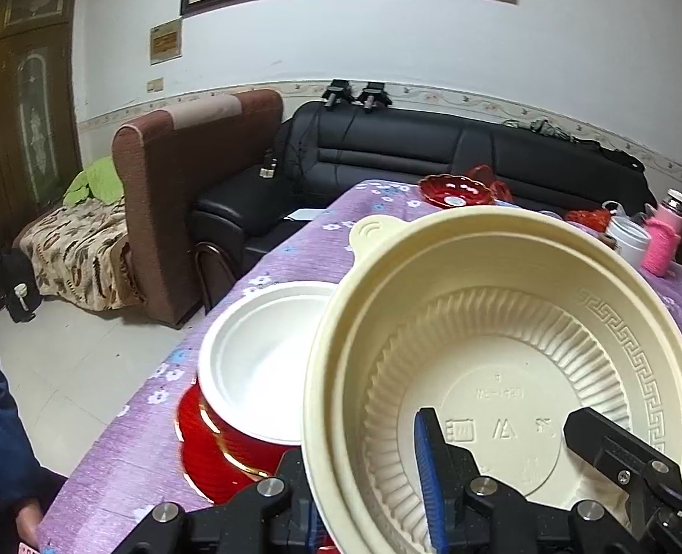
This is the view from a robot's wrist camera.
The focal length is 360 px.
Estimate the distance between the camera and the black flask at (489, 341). not in the image
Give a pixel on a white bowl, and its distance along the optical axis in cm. (259, 364), 25.4 cm
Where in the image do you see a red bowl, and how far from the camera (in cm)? (219, 439), 18.9 cm
